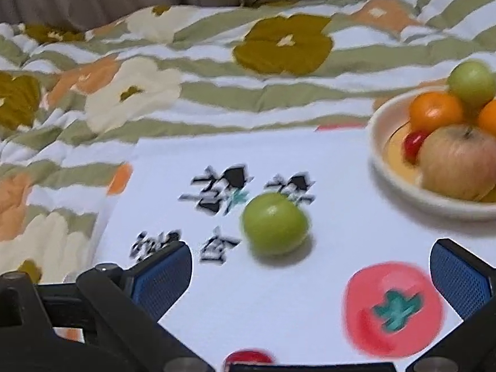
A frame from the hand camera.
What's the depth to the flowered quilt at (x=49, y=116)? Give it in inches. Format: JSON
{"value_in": 35.3}
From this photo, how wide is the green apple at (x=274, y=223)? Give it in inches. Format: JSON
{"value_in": 1.9}
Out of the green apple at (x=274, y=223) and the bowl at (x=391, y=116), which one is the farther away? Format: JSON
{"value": "bowl"}
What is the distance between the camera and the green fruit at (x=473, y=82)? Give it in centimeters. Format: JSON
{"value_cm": 42.2}
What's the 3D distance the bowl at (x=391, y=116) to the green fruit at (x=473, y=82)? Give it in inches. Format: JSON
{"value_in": 3.8}
